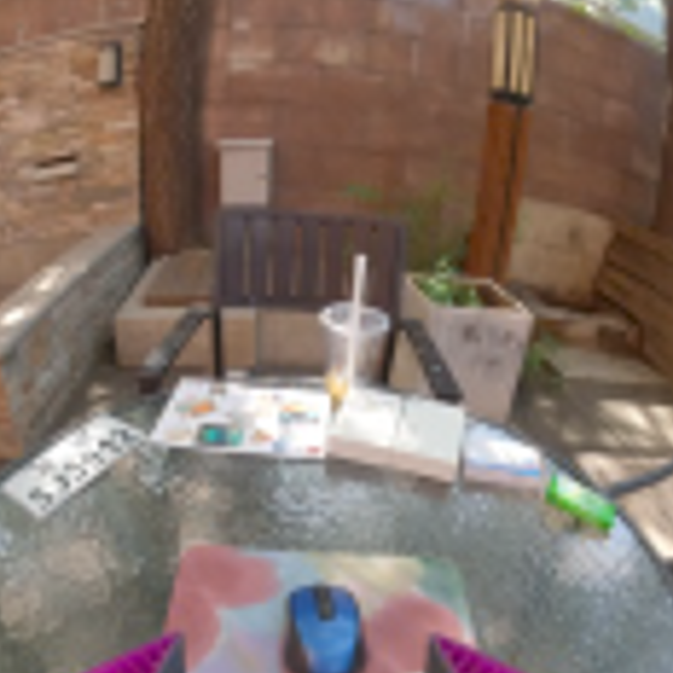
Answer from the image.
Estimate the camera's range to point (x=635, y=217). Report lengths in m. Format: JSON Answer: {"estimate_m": 3.43}
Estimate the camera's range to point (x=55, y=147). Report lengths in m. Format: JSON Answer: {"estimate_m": 2.80}
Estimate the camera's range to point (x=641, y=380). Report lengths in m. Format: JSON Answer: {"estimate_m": 2.70}
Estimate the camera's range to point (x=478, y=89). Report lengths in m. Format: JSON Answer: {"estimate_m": 3.09}
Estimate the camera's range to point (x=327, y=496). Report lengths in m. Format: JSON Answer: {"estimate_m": 0.51}
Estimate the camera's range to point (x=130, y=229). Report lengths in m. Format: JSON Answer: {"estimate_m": 2.90}
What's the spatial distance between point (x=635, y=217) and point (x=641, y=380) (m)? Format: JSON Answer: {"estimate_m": 1.51}
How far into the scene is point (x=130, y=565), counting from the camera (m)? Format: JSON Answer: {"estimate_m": 0.39}
